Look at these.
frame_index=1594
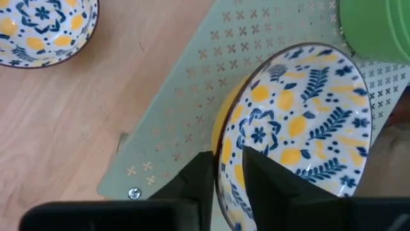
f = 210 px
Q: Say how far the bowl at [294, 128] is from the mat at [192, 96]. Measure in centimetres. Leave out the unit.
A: 7.9
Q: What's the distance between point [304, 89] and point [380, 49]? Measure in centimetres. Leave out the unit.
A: 8.1
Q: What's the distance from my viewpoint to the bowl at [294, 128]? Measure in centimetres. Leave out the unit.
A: 14.9
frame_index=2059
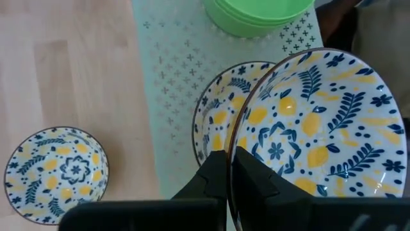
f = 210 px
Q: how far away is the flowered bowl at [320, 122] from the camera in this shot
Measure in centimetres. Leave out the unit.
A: 14.6
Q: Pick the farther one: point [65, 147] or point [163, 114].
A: point [65, 147]
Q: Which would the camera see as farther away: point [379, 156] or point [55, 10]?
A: point [55, 10]
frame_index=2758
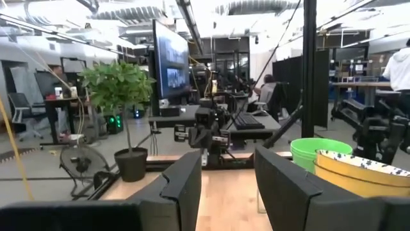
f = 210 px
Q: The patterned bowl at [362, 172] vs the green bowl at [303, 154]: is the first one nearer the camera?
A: yep
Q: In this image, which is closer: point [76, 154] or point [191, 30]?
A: point [76, 154]
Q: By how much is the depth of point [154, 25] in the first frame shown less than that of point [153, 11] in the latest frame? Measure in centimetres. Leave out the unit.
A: 422.2
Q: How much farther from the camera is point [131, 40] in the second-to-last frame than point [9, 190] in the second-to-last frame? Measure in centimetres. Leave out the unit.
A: 9.8
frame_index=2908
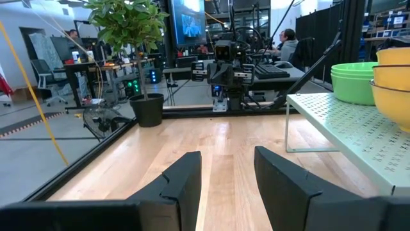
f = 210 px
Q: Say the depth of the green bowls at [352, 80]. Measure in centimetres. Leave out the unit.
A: 33.9
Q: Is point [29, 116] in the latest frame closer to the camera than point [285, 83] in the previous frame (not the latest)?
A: nope
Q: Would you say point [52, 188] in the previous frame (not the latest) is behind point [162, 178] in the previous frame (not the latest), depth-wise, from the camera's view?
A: yep
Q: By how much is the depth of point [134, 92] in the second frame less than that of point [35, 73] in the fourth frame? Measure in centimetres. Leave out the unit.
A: 410.8
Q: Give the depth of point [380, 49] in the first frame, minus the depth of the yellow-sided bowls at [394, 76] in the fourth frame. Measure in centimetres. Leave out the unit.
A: -5.7
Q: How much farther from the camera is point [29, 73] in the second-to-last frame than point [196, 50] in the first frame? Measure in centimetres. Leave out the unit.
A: 448.7
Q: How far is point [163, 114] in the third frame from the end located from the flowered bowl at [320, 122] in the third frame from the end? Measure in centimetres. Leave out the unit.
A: 14.5
